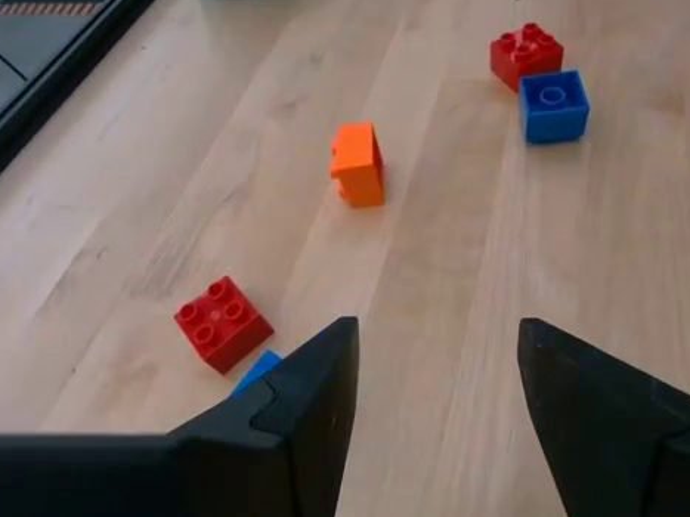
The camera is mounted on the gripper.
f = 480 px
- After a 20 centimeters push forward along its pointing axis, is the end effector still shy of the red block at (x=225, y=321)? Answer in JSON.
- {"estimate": false}
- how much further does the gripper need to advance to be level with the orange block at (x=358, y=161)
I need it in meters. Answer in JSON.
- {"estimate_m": 0.149}
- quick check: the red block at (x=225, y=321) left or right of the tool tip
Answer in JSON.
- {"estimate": "left"}
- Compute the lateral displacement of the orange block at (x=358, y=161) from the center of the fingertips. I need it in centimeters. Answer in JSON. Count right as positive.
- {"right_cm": -2.9}
